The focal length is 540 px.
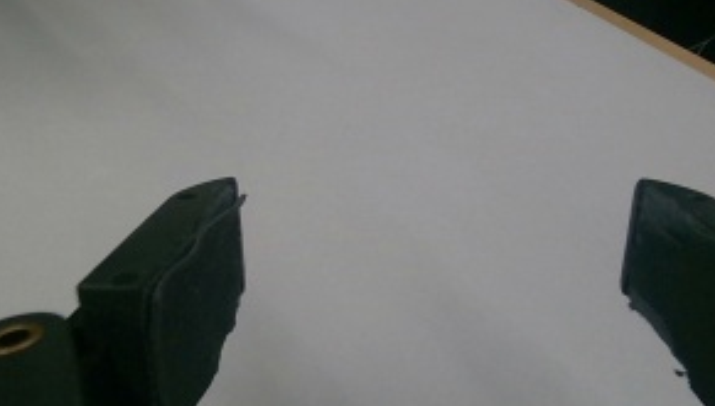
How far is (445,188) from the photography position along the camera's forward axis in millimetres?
220

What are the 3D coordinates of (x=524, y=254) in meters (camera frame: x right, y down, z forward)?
(0.064, 0.020, 0.202)

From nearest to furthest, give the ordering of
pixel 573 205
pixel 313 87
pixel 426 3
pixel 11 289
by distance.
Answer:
1. pixel 11 289
2. pixel 573 205
3. pixel 313 87
4. pixel 426 3

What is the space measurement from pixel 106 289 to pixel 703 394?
0.269 feet

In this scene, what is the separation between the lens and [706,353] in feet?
0.246

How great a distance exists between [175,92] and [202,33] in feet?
0.182

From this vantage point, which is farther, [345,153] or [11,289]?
[345,153]

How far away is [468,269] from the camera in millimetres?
191

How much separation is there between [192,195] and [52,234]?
10.3cm

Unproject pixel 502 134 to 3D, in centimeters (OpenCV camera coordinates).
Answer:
(7.2, -3.4, 25.9)

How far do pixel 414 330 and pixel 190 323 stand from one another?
10.5 centimetres

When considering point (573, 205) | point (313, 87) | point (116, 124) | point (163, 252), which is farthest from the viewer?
point (313, 87)

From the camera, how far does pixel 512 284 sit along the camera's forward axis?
0.190 metres

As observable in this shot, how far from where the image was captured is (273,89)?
0.244 meters

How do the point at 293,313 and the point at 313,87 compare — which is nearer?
the point at 293,313

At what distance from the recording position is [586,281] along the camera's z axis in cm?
19.8

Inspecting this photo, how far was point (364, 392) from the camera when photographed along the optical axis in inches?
5.95

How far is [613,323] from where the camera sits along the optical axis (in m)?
0.186

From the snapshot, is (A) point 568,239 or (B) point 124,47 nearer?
(A) point 568,239

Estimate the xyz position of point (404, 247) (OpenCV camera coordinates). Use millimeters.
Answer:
(17, 16, 193)

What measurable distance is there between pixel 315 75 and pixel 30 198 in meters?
0.134

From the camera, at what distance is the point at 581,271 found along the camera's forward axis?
0.659ft

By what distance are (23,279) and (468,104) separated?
204 millimetres
